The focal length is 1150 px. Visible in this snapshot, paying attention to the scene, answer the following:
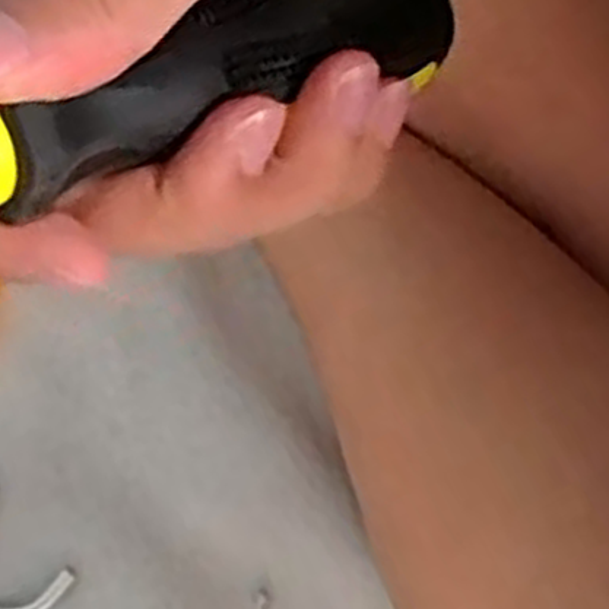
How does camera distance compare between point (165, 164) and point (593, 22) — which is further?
point (593, 22)

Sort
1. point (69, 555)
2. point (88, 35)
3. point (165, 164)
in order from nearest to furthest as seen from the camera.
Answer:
point (88, 35) < point (165, 164) < point (69, 555)

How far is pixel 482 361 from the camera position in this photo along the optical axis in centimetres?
31.3

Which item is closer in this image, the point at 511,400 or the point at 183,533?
the point at 511,400

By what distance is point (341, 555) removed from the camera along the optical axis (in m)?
0.366

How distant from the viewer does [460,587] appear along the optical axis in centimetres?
30.3

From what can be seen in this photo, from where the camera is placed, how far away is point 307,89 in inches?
7.58

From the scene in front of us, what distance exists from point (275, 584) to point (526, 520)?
103mm

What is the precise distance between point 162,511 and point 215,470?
0.021 meters

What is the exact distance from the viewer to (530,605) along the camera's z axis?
11.34 inches

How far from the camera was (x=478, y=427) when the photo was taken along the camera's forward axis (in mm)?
305

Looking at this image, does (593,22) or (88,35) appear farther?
(593,22)

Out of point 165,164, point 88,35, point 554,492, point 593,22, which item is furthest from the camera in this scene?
point 593,22

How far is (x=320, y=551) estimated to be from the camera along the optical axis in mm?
366

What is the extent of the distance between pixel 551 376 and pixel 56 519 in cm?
16.1

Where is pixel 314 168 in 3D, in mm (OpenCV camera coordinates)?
(2, -23, 196)

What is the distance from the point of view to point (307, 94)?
19.3cm

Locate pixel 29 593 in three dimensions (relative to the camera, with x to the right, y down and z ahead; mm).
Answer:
(-86, 91, 361)

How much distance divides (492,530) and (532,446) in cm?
2.4

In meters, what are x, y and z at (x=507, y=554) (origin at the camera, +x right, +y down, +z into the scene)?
(0.050, 0.062, 0.294)

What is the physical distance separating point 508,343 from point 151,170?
0.156 m

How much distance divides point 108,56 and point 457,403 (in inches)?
6.77

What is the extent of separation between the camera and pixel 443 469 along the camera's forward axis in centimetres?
30.7
